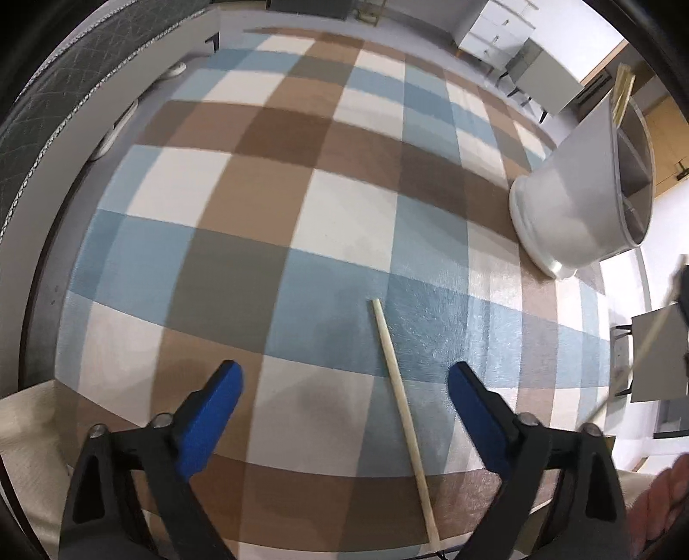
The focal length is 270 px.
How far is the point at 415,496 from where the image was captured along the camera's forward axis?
0.433ft

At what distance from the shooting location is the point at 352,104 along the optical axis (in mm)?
201

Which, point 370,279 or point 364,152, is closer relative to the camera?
point 370,279

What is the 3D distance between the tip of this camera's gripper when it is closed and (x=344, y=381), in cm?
1.8

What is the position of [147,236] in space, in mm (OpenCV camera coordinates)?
(-126, -37, 134)

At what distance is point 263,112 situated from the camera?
0.18 metres

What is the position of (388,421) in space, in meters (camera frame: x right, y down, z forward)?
(0.026, 0.075, 0.142)

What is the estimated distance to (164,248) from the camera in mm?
135

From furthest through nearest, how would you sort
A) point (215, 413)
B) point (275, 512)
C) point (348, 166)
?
point (348, 166)
point (275, 512)
point (215, 413)

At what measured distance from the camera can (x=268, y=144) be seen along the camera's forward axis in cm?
16.9

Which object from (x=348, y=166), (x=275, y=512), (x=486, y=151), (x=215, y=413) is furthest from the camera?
(x=486, y=151)

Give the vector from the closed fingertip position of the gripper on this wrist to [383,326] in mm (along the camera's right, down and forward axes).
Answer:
(23, -16, 21)

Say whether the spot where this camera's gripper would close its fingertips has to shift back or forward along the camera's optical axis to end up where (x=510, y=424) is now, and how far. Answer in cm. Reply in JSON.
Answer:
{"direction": "back", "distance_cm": 6.6}

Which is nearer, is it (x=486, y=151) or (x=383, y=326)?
(x=383, y=326)

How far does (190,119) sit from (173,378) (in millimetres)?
201

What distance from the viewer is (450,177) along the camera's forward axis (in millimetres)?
201

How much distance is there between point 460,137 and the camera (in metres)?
0.23

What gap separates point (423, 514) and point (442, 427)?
6.7cm

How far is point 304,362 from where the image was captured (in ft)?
0.46

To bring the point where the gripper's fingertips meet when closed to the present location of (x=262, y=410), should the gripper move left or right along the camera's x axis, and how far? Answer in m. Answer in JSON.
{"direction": "left", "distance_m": 0.044}

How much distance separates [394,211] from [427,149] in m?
0.09

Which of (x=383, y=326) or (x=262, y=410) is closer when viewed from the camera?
(x=262, y=410)

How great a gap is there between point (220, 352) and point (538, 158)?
1.448 feet

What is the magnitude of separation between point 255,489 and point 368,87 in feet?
1.15

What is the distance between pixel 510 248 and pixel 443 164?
0.313 ft

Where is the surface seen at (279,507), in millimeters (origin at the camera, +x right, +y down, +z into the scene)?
(-37, 124, 115)

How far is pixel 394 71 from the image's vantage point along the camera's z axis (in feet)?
0.78
